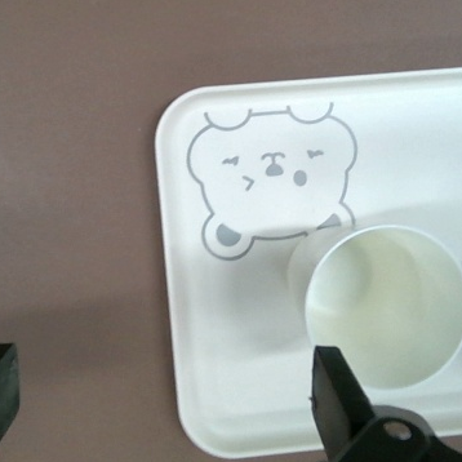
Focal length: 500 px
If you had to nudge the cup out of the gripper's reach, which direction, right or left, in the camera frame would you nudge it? right
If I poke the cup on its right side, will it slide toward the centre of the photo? yes
